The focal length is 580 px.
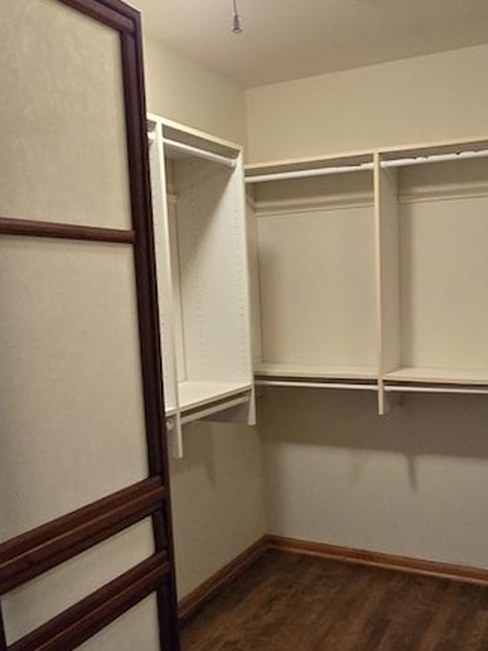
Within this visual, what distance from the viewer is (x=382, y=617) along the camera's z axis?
2738 mm

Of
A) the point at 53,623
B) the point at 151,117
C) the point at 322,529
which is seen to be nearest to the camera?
the point at 53,623

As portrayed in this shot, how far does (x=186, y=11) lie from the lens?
2.49 metres

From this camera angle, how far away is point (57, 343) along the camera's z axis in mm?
1122

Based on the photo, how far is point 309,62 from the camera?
10.0 ft

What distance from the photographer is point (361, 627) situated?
2.67 m

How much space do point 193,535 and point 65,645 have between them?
199cm

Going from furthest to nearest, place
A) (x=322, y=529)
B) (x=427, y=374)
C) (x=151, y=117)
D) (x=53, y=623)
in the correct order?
1. (x=322, y=529)
2. (x=427, y=374)
3. (x=151, y=117)
4. (x=53, y=623)

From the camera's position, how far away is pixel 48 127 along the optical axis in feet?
3.70

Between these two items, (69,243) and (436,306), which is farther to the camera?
(436,306)

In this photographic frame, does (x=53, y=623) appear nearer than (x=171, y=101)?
Yes

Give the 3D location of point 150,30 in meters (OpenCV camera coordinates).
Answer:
(-0.38, -1.26, 2.69)

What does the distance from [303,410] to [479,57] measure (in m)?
2.08

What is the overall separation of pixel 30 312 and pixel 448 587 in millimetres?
2785

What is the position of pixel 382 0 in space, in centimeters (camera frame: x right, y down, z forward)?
(57, -129, 238)

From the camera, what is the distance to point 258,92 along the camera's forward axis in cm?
344

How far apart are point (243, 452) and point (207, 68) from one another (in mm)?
2098

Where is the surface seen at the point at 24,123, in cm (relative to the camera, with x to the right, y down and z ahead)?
(-37, -34, 109)

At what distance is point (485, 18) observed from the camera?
2.54 m

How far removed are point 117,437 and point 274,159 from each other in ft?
8.22

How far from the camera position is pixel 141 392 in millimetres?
1310

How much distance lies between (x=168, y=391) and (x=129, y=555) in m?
1.27
